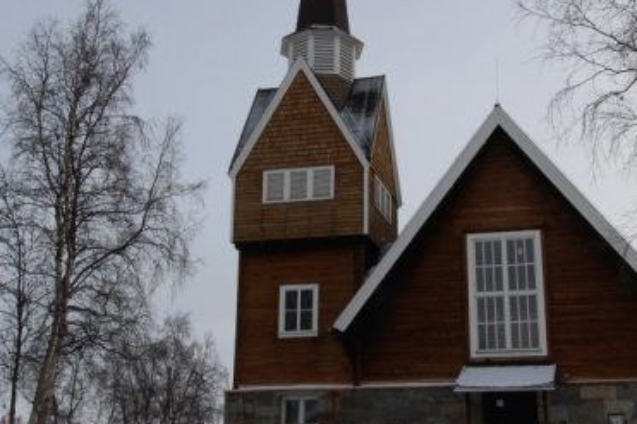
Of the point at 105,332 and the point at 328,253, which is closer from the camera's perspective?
the point at 105,332

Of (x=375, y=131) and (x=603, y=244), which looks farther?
(x=375, y=131)

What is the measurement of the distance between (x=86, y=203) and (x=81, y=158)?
3.45 ft

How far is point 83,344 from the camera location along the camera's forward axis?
19.7 meters

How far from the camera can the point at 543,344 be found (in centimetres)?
2038

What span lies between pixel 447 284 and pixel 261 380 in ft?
18.3

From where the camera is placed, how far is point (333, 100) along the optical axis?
26877 mm

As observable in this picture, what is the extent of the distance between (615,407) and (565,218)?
4.55 m

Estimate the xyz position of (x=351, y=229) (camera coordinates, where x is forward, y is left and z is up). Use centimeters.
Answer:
(2338, -89, -45)

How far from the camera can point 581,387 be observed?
19.8 metres

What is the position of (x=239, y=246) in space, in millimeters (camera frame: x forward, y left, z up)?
(24336, 2152, -938)

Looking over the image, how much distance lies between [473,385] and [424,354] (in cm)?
191

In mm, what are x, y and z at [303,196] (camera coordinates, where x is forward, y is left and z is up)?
(24113, 405, 430)

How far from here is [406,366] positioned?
2140 centimetres

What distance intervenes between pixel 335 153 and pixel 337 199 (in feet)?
4.45

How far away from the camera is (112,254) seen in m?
19.8

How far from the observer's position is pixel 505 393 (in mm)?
21159

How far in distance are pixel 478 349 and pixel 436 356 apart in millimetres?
1026

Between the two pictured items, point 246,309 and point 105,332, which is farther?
point 246,309

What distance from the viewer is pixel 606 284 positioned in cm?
2027

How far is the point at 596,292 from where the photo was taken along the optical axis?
20289mm
